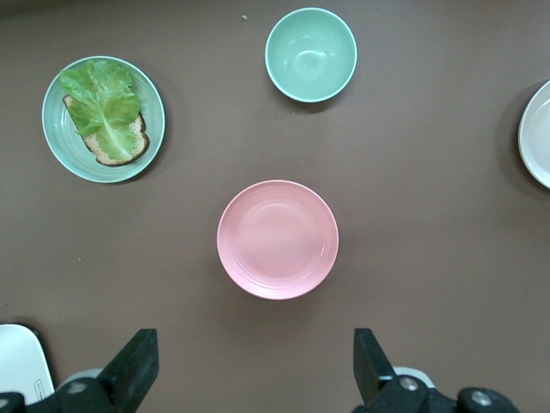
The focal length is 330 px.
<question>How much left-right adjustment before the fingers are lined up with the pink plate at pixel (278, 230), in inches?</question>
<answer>Looks like 0.4 in right.</answer>
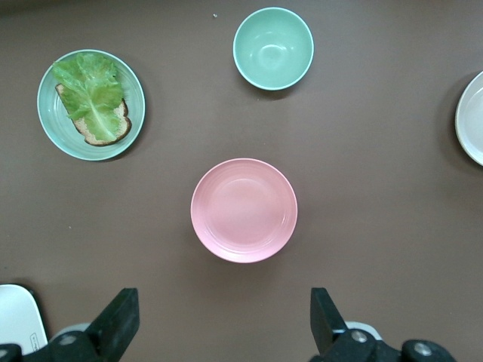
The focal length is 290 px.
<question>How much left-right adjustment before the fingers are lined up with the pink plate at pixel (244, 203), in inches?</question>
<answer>Looks like 0.4 in right.</answer>
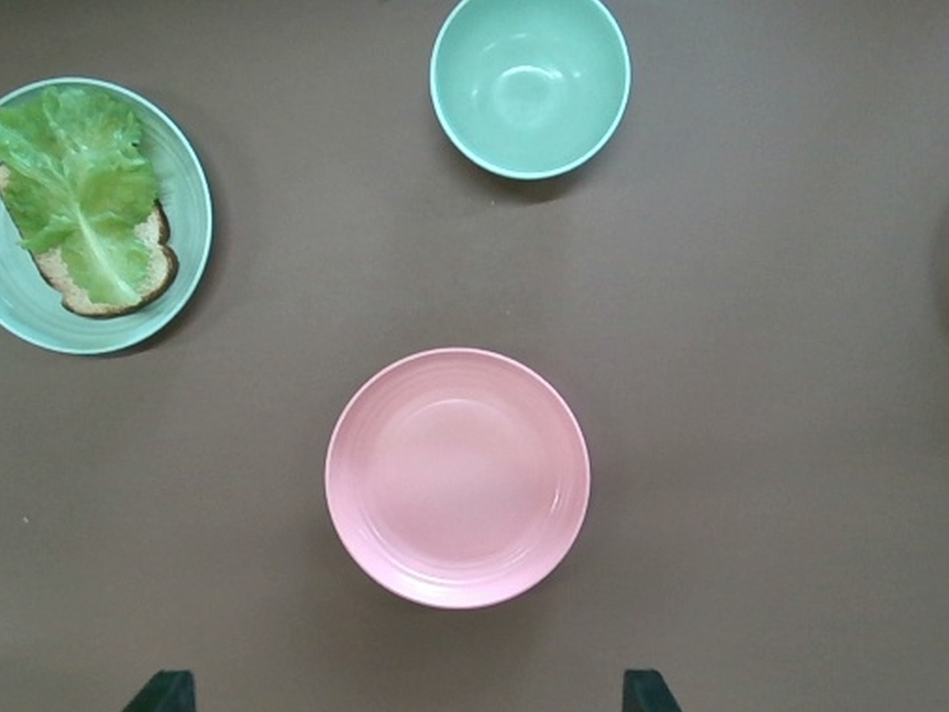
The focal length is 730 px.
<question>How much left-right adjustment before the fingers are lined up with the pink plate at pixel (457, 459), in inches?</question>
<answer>Looks like 0.4 in right.</answer>
